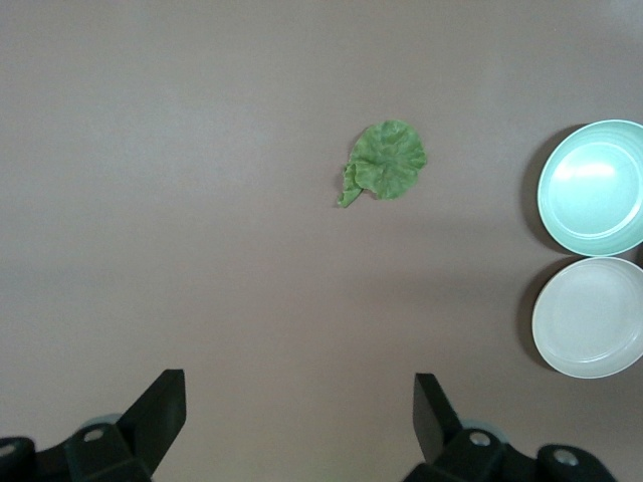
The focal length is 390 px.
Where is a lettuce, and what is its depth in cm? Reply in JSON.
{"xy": [387, 160], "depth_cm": 57.6}
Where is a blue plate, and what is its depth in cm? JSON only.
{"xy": [590, 186], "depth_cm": 57.9}
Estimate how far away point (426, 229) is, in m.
0.60
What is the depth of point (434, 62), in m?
0.56
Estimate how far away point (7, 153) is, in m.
0.57
